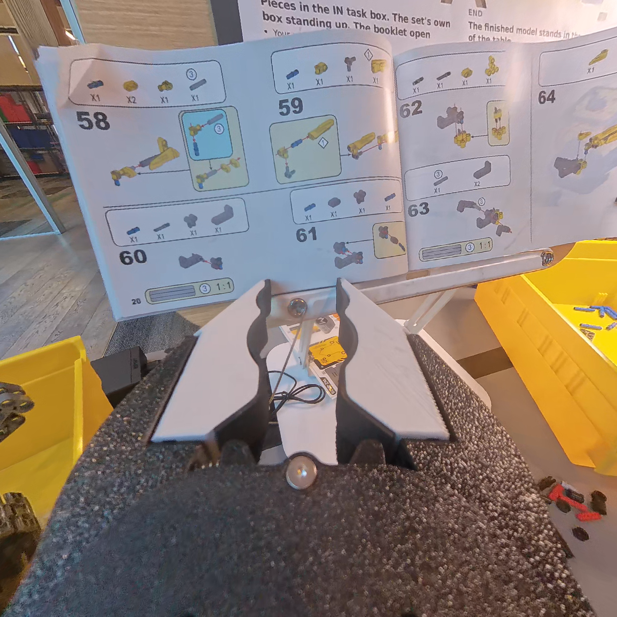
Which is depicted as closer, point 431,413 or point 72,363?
point 431,413

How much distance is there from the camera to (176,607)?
37mm

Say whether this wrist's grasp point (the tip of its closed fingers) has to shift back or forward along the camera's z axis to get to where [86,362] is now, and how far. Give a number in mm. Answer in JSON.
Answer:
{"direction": "forward", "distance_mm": 69}

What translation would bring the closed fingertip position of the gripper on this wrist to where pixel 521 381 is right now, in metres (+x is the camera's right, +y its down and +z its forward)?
(0.246, 0.099, 0.146)

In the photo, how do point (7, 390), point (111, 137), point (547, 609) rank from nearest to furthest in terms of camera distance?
point (547, 609) < point (111, 137) < point (7, 390)

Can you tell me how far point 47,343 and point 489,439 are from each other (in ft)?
6.445

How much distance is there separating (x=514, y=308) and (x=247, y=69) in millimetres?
353

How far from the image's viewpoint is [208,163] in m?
0.131

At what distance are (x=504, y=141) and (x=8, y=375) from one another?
40.8 cm

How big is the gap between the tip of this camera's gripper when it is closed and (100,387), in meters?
0.230

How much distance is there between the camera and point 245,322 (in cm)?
10.1

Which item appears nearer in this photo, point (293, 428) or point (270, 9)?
point (270, 9)

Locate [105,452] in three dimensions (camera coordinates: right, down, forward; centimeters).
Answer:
(-4.6, 3.3, 5.9)

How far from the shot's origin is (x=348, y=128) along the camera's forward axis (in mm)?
137

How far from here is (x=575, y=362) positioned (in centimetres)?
22.0

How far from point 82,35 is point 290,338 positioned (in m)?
0.309

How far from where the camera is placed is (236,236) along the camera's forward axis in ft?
0.451

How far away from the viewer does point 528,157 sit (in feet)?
0.555

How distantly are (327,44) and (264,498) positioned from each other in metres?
0.185

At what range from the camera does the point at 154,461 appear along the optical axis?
0.058 meters

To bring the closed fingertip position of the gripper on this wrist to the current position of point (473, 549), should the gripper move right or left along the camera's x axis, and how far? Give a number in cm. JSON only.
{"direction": "right", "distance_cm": 2.7}

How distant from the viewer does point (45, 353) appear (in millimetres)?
221

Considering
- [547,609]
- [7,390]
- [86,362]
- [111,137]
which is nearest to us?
[547,609]

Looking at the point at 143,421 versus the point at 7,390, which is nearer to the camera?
the point at 143,421

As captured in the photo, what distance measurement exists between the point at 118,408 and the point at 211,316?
79 mm

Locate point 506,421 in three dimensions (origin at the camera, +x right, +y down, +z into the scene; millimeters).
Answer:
(200, 114, 261)

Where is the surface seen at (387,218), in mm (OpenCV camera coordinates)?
(46, -52, 150)
